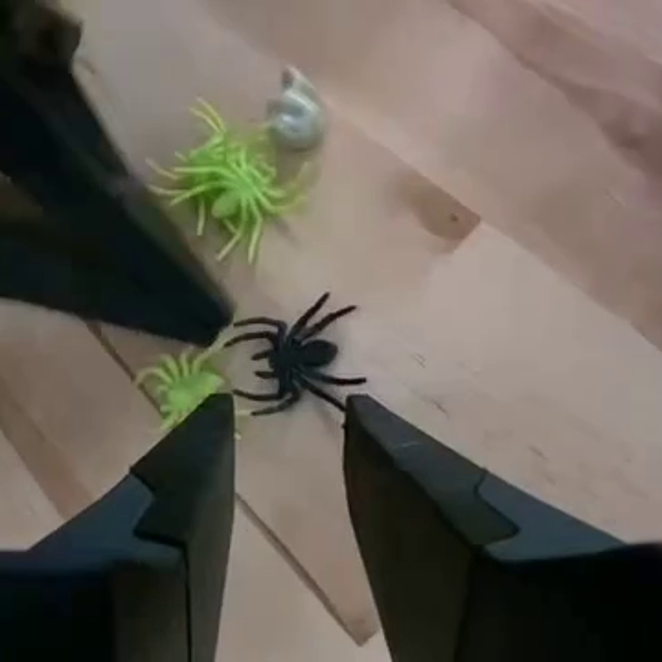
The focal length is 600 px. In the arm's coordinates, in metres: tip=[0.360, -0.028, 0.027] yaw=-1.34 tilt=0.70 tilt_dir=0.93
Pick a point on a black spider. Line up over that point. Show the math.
Black spider: at (293, 353)
Spot straight below the gripper: (354, 424)
Error right in the image: about -0.014 m
Error up in the image: about 0.017 m
Image right, in the arm's axes = (cos(yaw), sin(yaw)) = (cos(-1.34), sin(-1.34)) = (0.229, -0.973)
Image up, in the arm's axes = (-sin(yaw), cos(yaw)) = (0.973, 0.229)
Move = error right * image right + error up * image up = -0.014 * (0.229, -0.973) + 0.017 * (0.973, 0.229) = (0.013, 0.018) m
Goal = tip + move = (0.360, -0.028) + (0.013, 0.018) = (0.373, -0.010) m
Length of the move = sqrt(0.013^2 + 0.018^2) = 0.022 m
Lined up already (within 0.02 m)? 0.022 >= 0.02, so no
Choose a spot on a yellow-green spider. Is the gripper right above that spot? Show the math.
Yellow-green spider: at (188, 383)
Spot straight below the gripper: (354, 424)
Error right in the image: about -0.042 m
Error up in the image: about 0.010 m
Image right, in the arm's axes = (cos(yaw), sin(yaw)) = (cos(-1.34), sin(-1.34)) = (0.229, -0.973)
Image up, in the arm's axes = (-sin(yaw), cos(yaw)) = (0.973, 0.229)
Move = error right * image right + error up * image up = -0.042 * (0.229, -0.973) + 0.010 * (0.973, 0.229) = (0.000, 0.043) m
Goal = tip + move = (0.360, -0.028) + (0.000, 0.043) = (0.360, 0.015) m
Length of the move = sqrt(0.000^2 + 0.043^2) = 0.043 m
Lined up (within 0.02 m)? 0.043 >= 0.02, so no
